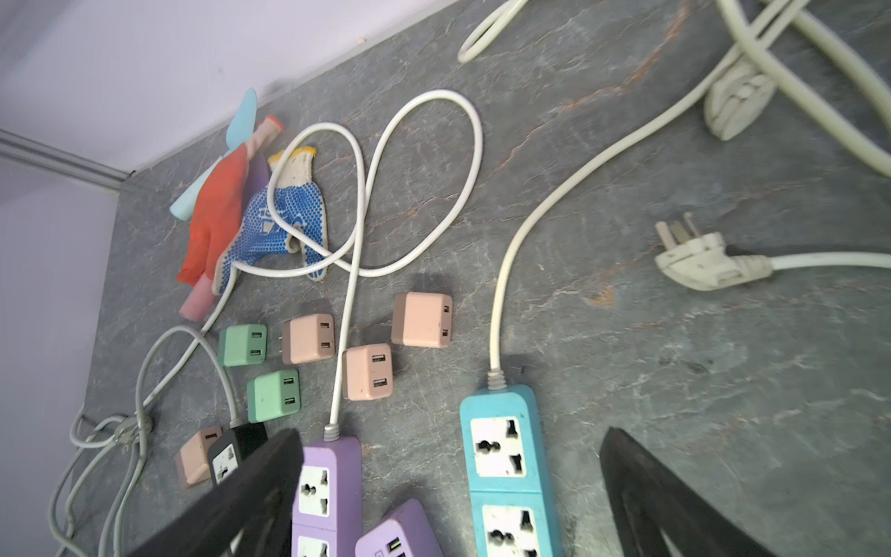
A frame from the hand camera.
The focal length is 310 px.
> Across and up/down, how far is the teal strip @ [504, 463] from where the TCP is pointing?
right by 3.7 cm, down by 11.1 cm
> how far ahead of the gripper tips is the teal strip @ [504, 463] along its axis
approximately 6.7 cm
